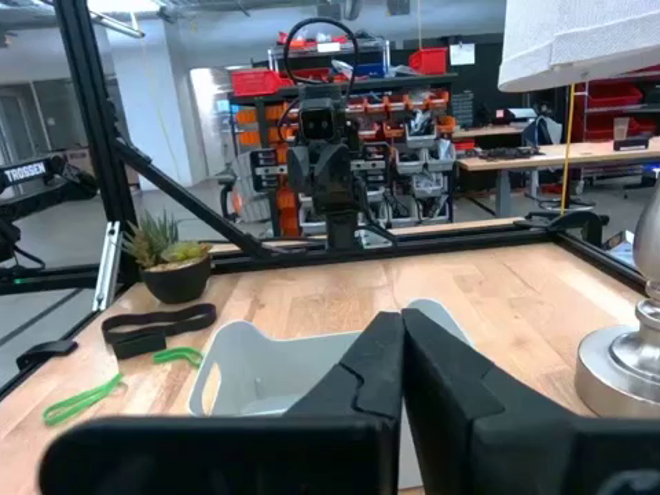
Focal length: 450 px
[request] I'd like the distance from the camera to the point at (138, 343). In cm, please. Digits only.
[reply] 52.8
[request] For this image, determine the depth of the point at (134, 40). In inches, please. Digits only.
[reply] 186.5
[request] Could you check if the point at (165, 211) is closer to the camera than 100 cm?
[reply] yep
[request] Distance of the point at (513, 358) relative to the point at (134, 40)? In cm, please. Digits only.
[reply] 533.9
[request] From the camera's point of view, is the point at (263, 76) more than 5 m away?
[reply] nope
